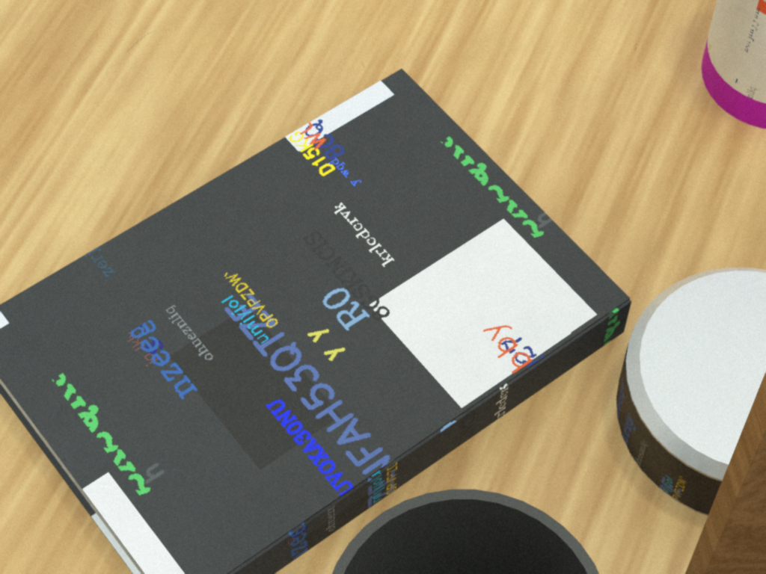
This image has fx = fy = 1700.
the spot at pixel <744, 102> vs the spot at pixel <123, 571> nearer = spot at pixel <123, 571>
camera range to the spot at pixel <19, 194> (centimeters) = 64.5
the spot at pixel <80, 208> distance to camera (centimeters) = 64.2
the spot at pixel <741, 72> distance to camera (centimeters) = 64.7
distance from camera to the spot at pixel <238, 154> (centimeters) = 65.6
